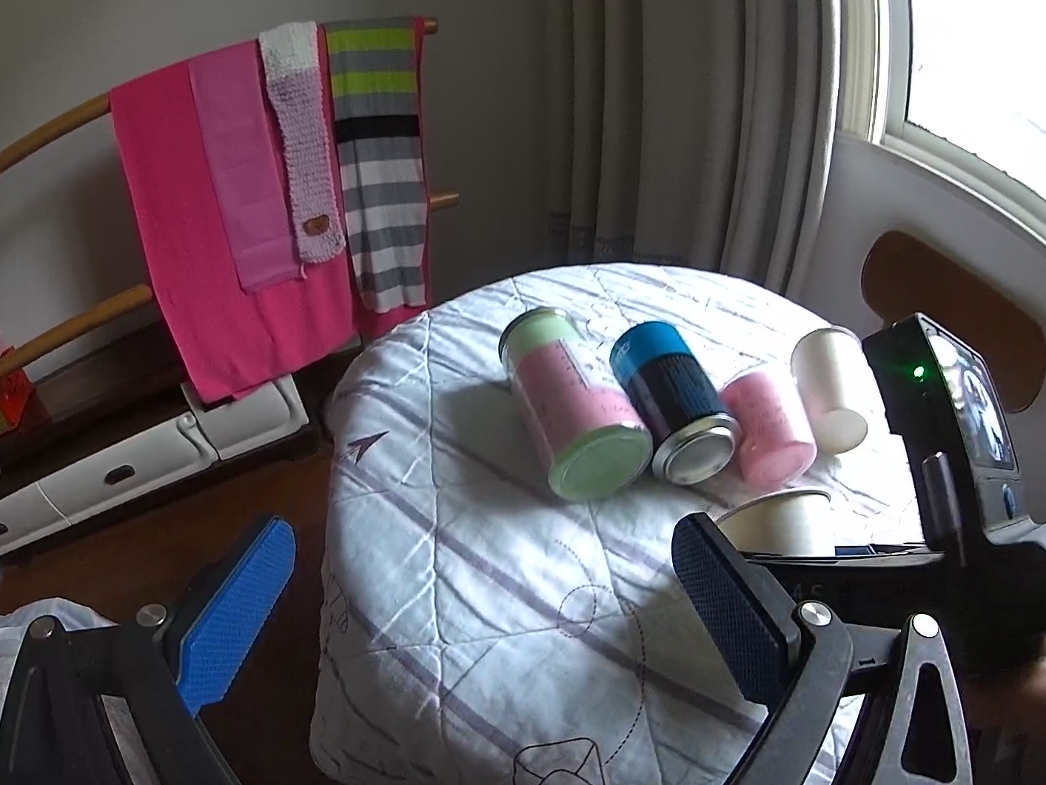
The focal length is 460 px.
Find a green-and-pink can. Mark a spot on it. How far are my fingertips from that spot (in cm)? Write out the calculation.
Where the fingertips would meet: at (478, 505), depth ≈ 13.1 cm
Green-and-pink can: at (591, 441), depth ≈ 24.5 cm
Ahead = object depth - fingertip depth = 24.5 - 13.1 = 11.4 cm
Right of the fingertips ≈ 6.2 cm
Down from the fingertips ≈ -0.4 cm
Straight-line distance = sqrt(ahead^2 + right^2 + down^2) = sqrt(11.4^2 + 6.2^2 + (-0.4)^2) = 13.0 cm
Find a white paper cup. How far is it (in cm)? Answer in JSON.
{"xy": [829, 363], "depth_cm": 28.6}
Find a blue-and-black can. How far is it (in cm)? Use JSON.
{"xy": [665, 381], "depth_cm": 28.4}
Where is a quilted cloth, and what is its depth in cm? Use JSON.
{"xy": [520, 661], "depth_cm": 19.9}
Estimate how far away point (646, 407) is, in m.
0.286
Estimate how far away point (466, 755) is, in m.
0.165
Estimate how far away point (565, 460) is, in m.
0.249
